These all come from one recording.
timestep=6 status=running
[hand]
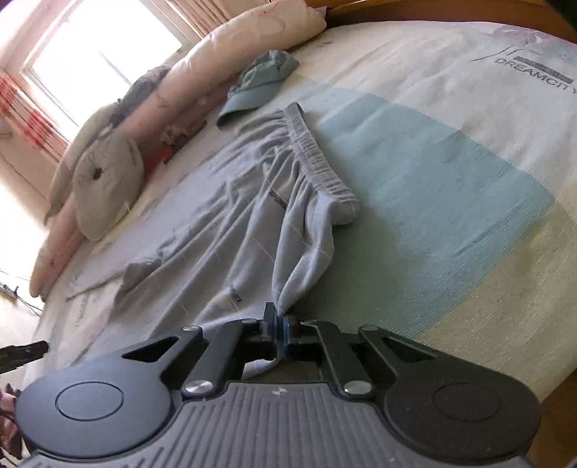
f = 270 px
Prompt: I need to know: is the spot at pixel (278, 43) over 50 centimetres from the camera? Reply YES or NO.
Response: YES

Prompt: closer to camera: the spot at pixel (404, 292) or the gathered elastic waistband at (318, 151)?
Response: The spot at pixel (404, 292)

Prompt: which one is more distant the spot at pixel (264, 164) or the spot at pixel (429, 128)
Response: The spot at pixel (264, 164)

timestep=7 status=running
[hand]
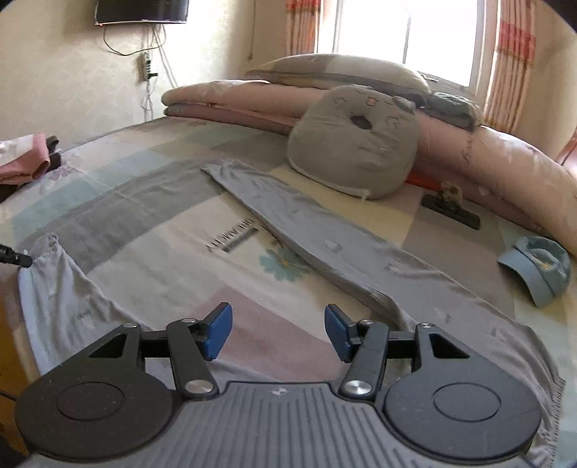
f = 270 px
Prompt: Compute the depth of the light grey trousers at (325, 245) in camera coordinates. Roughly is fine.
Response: 41 centimetres

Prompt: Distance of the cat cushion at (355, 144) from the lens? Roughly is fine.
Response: 56 centimetres

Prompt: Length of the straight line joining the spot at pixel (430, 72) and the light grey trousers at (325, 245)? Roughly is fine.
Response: 237 centimetres

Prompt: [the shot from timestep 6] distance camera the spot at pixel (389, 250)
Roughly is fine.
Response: 14 centimetres

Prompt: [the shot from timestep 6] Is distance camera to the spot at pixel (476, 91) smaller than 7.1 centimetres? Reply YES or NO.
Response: NO

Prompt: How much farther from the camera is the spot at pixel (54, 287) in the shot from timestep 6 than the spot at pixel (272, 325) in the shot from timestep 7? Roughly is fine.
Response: 69 centimetres

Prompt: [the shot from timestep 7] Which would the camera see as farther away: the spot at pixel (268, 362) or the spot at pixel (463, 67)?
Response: The spot at pixel (463, 67)

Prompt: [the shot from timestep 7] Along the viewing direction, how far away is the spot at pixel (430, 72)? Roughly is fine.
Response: 171 centimetres

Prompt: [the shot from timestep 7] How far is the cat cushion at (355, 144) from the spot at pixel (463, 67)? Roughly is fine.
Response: 215 centimetres

